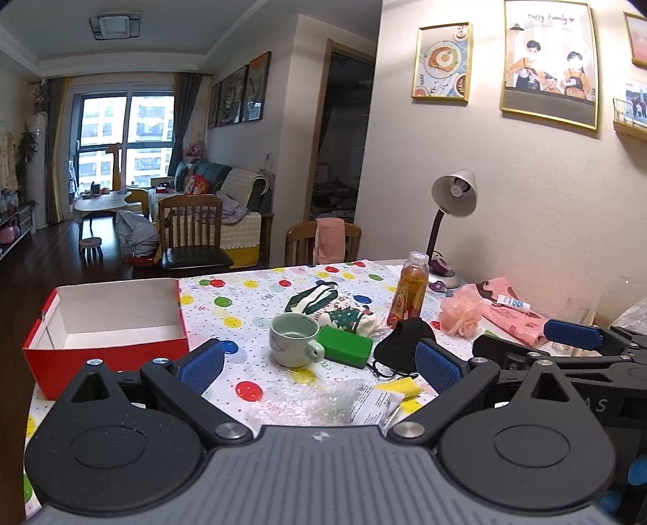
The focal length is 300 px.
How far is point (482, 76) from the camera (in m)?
0.871
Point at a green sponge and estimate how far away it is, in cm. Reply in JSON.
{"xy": [346, 350], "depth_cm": 54.8}
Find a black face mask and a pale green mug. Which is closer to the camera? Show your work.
Black face mask: at (400, 343), depth ~ 54.2 cm
Pale green mug: at (295, 339), depth ~ 48.7 cm
Comparison: 48.7 < 54.2
Closer: pale green mug
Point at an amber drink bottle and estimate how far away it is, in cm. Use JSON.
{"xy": [411, 289], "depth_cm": 63.8}
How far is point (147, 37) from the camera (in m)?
2.415
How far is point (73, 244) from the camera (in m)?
2.727
